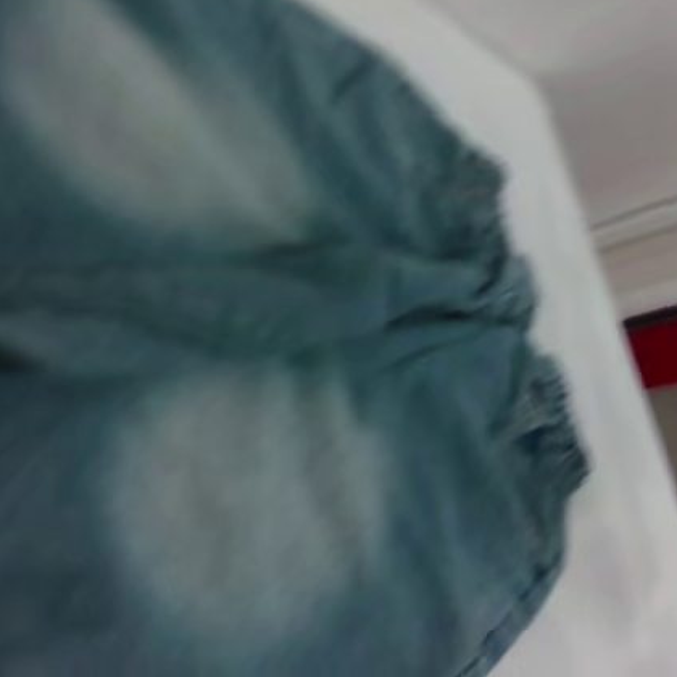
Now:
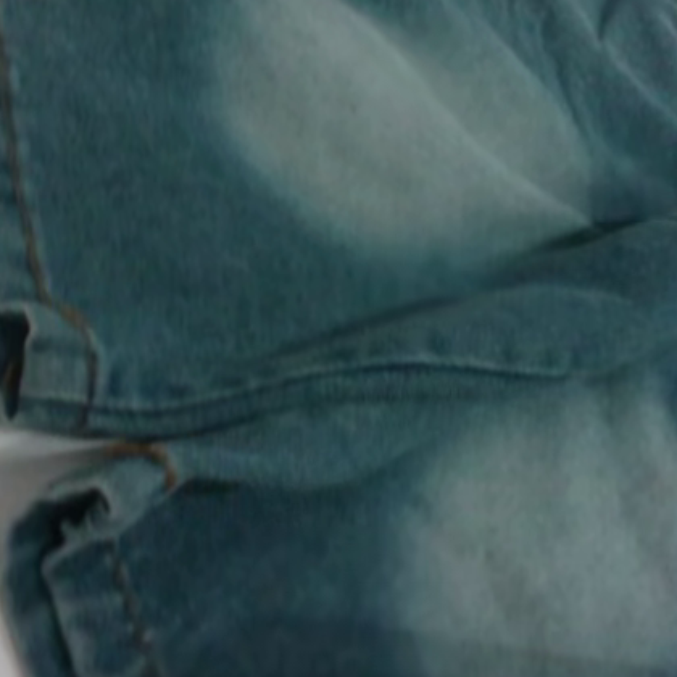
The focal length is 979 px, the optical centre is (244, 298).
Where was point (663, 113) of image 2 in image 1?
[372, 178]
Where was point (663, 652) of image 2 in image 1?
[324, 582]
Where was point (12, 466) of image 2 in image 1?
out of view
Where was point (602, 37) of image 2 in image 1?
[332, 109]
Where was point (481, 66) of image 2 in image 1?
[230, 103]
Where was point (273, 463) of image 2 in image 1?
[18, 329]
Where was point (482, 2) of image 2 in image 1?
[237, 56]
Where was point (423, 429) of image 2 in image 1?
[147, 351]
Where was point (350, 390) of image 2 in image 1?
[90, 299]
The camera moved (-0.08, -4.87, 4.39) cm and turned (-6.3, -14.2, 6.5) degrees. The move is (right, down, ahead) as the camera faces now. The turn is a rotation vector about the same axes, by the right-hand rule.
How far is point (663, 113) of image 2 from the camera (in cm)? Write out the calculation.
In image 1: (372, 178)
Lens distortion: small
Without the rotation = (372, 178) rotated by (6.3, 14.2, -6.5) degrees = (615, 25)
Parallax in y = 25 − 113 = -88 px
Pixels from centre = 25 − 298 = -273 px
Depth = (focal length × move down − pixels from centre × move ahead) / parallax = (979 × (-4.87) − (-273) × 4.39) / (-88) = (-4767.73 − (-1198.47)) / (-88) = -3569.26 / (-88) = 40.6 cm
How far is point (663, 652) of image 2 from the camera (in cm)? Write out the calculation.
In image 1: (324, 582)
Lens distortion: small
Without the rotation = (324, 582) rotated by (6.3, 14.2, -6.5) degrees = (600, 456)
Parallax in y = 456 − 652 = -196 px
Pixels from centre = 456 − 298 = 158 px
Depth = (focal length × move down − pixels from centre × move ahead) / parallax = (979 × (-4.87) − 158 × 4.39) / (-196) = (-4767.73 − 693.62) / (-196) = -5461.35 / (-196) = 27.9 cm
